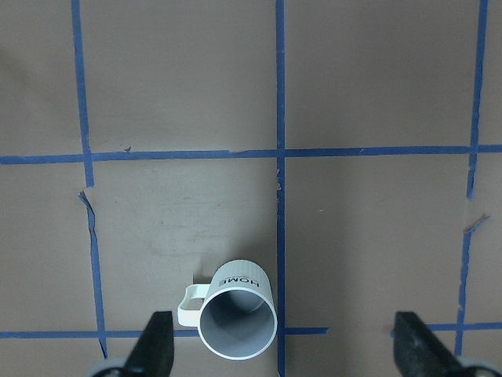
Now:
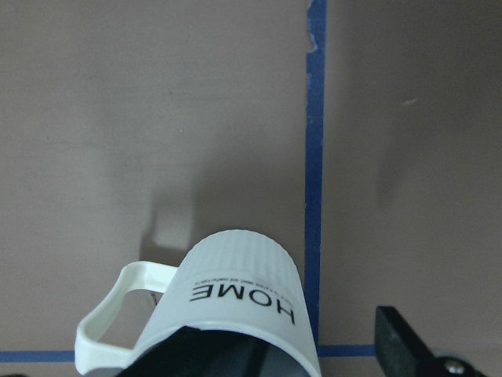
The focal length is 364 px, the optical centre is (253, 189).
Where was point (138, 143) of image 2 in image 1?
[202, 226]
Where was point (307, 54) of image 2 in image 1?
[277, 190]
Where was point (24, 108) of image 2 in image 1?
[153, 210]
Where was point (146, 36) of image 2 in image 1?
[210, 182]
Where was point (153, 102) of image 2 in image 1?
[210, 208]
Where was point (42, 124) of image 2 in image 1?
[160, 217]
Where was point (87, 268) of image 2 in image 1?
[172, 285]
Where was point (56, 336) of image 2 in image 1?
hidden
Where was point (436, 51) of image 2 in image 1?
[330, 190]
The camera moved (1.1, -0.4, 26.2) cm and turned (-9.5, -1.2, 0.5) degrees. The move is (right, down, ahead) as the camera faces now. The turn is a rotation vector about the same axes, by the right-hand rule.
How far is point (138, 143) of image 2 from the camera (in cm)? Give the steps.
Match in image 1: (202, 226)
Lens distortion: small
Corrected for the turn = (202, 226) rotated by (9.5, 1.2, -0.5) degrees = (210, 166)
Shift in x = 210 - 138 = 72 px
Pixels from centre = 210 - 253 = -43 px
Depth = (focal length * move right - pixels from centre * move ahead) / shift = (364 * 1.1 - (-43) * 26.2) / 72 = (400.4 - (-1126.6)) / 72 = 1527 / 72 = 21.2 cm
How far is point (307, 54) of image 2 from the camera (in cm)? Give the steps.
Match in image 1: (277, 190)
Lens distortion: small
Corrected for the turn = (277, 190) rotated by (9.5, 1.2, -0.5) degrees = (285, 129)
Shift in y = 129 - 54 = 75 px
Pixels from centre = 129 - 189 = -60 px
Depth = (focal length * move down - pixels from centre * move ahead) / shift = (364 * (-0.4) - (-60) * 26.2) / 75 = (-145.6 - (-1572)) / 75 = 1426.4 / 75 = 19.0 cm
